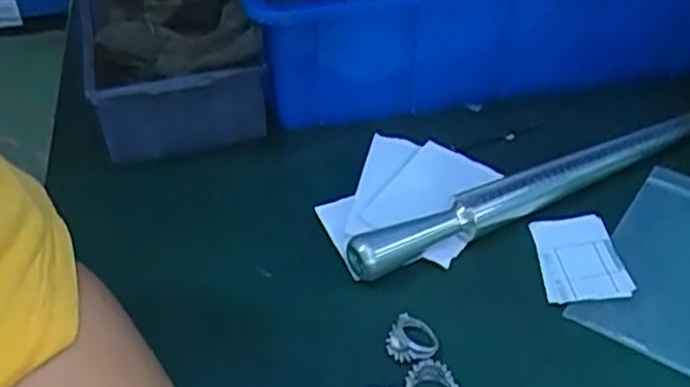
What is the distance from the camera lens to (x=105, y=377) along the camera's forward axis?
0.777 ft

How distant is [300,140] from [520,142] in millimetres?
127

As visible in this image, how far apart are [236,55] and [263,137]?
59 millimetres

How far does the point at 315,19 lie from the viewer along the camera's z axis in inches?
14.93

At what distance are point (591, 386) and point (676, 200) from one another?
0.412ft

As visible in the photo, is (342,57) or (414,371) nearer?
(414,371)

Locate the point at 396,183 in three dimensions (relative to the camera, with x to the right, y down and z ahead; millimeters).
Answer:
(27, -5, 392)

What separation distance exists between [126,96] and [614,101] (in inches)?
11.12

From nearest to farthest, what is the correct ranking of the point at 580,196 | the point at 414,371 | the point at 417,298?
the point at 414,371 < the point at 417,298 < the point at 580,196

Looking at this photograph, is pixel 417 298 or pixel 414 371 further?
pixel 417 298

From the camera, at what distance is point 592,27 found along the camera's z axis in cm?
42.8

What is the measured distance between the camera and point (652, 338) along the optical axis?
1.060ft

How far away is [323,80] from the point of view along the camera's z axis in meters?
0.419

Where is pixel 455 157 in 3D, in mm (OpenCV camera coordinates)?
(61, -20, 411)

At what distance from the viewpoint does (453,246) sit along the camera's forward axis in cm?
36.3

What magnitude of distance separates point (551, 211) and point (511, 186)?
0.028 m

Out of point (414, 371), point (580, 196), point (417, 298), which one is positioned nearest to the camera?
point (414, 371)

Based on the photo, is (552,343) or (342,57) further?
(342,57)

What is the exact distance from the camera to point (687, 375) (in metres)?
0.308

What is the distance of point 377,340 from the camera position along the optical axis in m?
0.325

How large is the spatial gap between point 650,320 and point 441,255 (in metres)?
0.096

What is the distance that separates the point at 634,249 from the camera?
14.13 inches

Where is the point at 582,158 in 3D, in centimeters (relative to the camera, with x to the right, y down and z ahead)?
(12.2, -1.8, 38.4)
